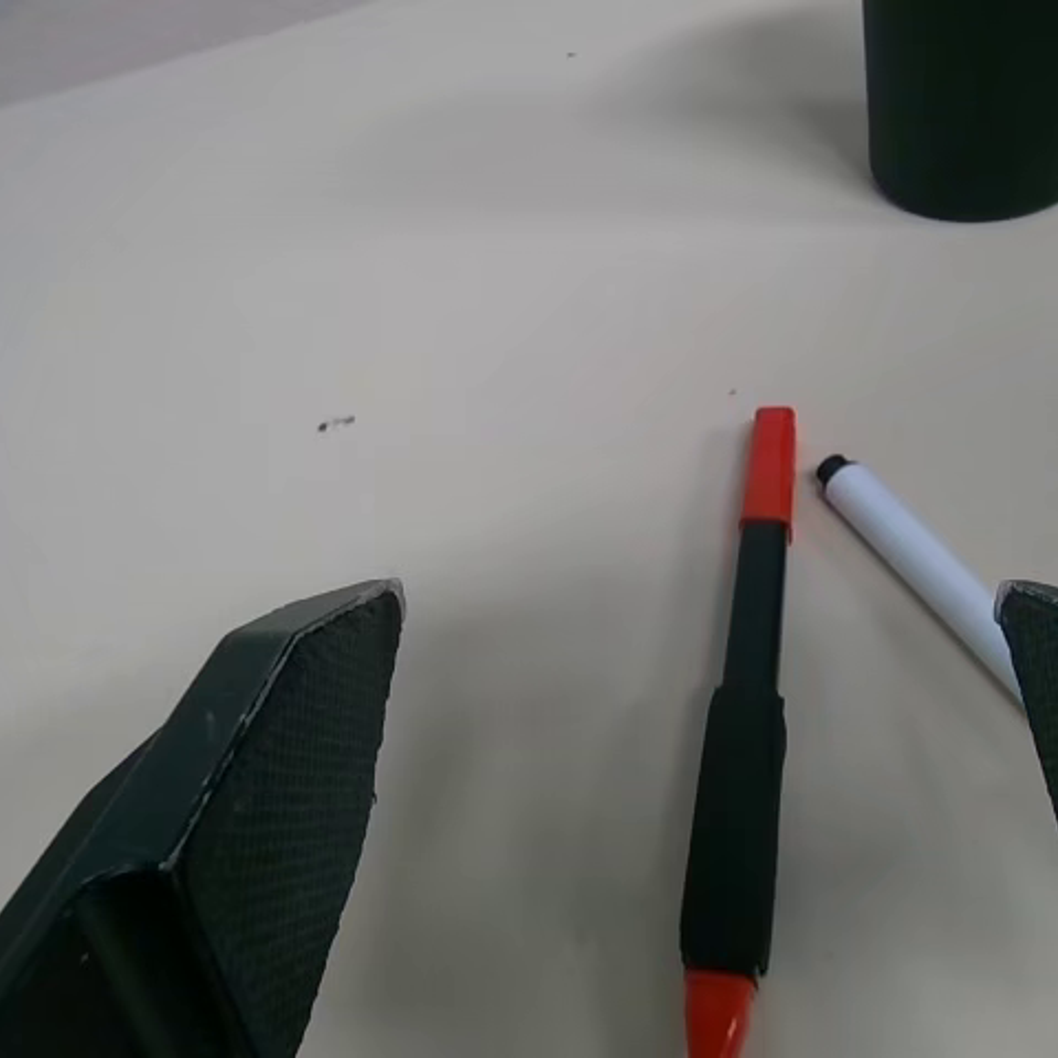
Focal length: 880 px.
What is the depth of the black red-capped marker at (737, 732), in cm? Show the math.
Physical size ~ 1.2 cm
Edges: (705, 730), (784, 736)
Size in the image = sqrt((784 - 705)**2 + (736 - 730)**2) = 79 px
Depth = focal length * physical size / size in the image = 880 * 1.2 / 79 = 13.4 cm
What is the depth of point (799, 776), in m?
0.141
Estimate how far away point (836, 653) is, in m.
0.154
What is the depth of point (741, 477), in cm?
18.3
